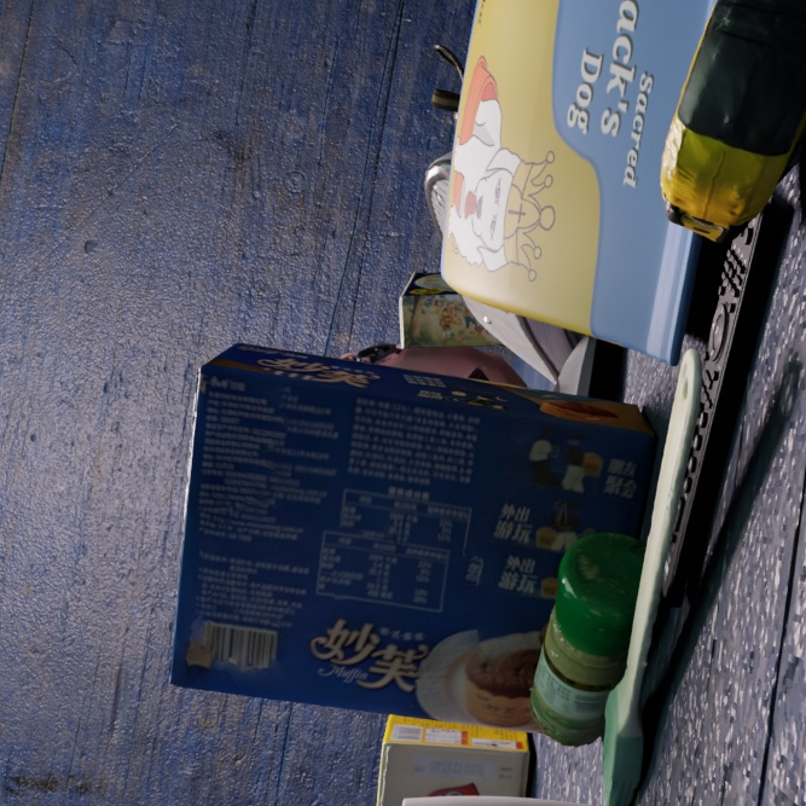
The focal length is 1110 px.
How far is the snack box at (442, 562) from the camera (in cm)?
53.3
